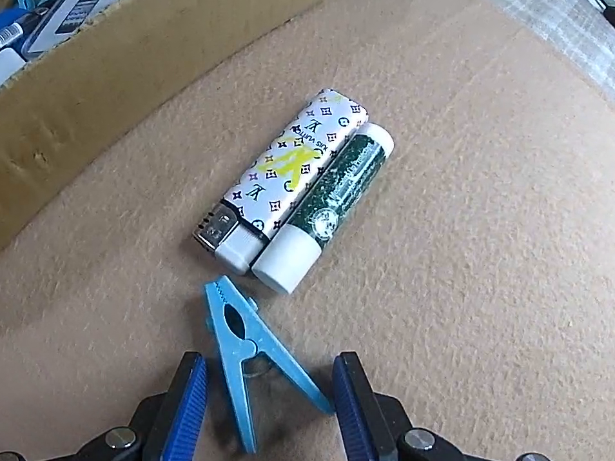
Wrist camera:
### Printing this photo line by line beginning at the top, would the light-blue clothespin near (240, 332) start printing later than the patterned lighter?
Yes.

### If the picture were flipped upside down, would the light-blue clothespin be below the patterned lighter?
No.

